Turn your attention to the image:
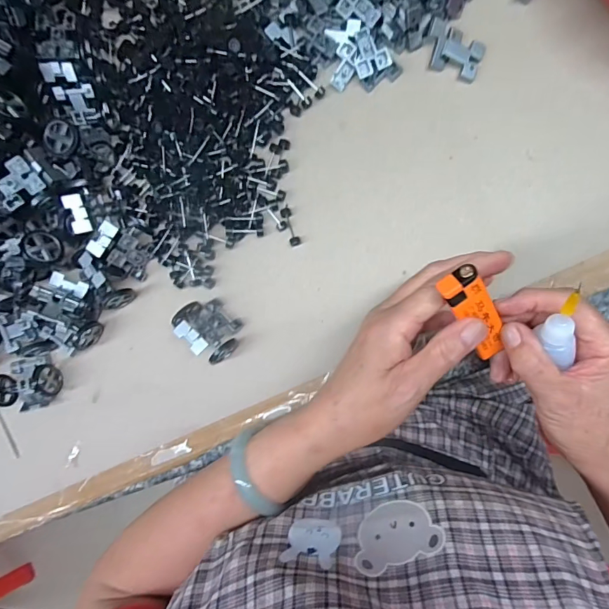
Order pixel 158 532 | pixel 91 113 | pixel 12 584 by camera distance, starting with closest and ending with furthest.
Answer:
1. pixel 158 532
2. pixel 91 113
3. pixel 12 584

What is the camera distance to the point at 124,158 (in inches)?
14.37

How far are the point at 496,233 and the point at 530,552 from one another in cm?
22.3

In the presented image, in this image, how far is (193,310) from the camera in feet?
1.117

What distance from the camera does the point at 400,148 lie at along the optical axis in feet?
1.089

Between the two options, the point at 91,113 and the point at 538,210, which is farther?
the point at 91,113

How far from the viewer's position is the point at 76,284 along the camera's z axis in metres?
0.365

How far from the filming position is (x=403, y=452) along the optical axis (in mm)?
345

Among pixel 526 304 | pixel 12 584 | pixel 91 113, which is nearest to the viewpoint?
pixel 526 304

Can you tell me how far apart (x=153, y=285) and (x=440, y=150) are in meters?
0.261

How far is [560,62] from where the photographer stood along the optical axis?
31.1 centimetres

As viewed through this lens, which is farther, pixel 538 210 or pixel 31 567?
pixel 31 567

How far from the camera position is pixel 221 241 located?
13.70 inches

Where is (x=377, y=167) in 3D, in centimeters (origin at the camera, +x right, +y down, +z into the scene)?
(6.0, -10.8, 33.2)

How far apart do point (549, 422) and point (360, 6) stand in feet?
1.077

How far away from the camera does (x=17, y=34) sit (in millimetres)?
347

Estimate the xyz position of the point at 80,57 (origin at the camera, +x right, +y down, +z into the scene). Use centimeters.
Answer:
(-16.7, -18.4, 34.4)

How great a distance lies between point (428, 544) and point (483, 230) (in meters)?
0.230

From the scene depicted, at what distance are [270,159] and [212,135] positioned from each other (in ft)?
0.152

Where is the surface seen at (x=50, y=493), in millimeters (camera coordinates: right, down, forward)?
(-223, 169, 368)

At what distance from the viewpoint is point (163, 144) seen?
0.341 metres

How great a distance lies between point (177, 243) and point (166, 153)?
0.069 m

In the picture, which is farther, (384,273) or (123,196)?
(123,196)
